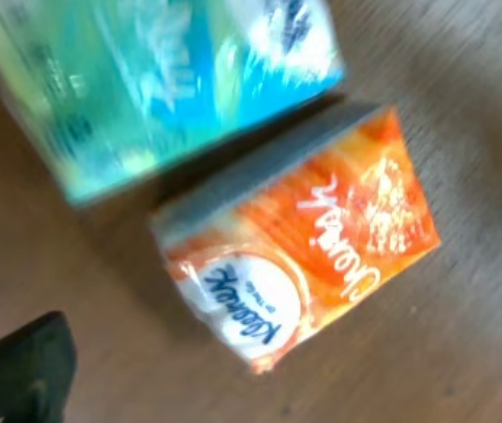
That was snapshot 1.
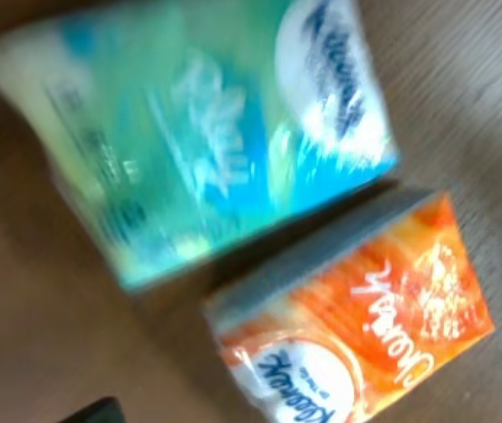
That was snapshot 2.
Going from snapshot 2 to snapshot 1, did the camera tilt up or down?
down

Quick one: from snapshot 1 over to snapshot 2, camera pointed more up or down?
up

